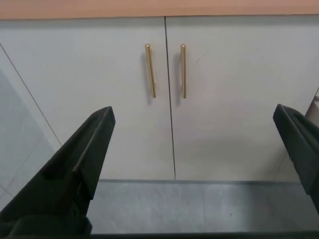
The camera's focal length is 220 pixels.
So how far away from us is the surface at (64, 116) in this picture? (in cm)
It's roughly 72.2 centimeters from the lens.
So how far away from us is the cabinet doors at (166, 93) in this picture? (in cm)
It's roughly 62.6 centimeters from the lens.
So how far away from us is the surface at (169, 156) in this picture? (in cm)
It's roughly 84.0 centimeters from the lens.
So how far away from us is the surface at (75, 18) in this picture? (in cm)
It's roughly 49.8 centimeters from the lens.
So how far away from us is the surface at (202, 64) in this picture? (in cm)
It's roughly 55.1 centimeters from the lens.
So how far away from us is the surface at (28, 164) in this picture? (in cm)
It's roughly 72.7 centimeters from the lens.
